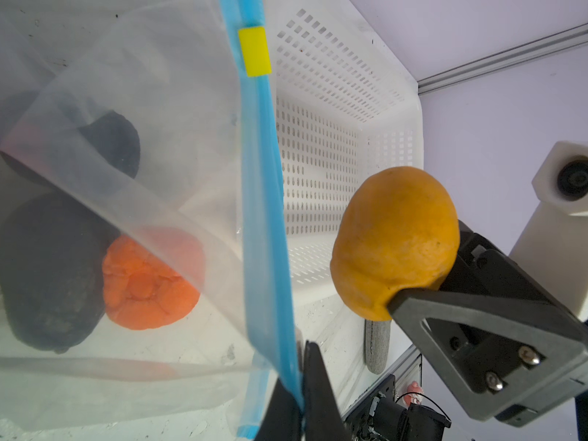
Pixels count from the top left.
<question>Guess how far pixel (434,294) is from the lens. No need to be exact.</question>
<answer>0.12 meters</answer>
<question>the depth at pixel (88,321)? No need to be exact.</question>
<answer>0.19 meters</answer>
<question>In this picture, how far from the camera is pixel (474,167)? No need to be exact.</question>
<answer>0.65 meters</answer>
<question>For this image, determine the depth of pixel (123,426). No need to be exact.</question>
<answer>0.22 meters</answer>
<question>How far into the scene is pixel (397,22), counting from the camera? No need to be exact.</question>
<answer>0.51 meters</answer>
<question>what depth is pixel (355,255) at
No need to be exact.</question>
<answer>0.12 meters</answer>
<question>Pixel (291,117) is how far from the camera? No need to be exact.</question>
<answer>0.35 meters</answer>
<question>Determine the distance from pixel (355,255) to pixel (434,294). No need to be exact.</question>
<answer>0.04 meters</answer>
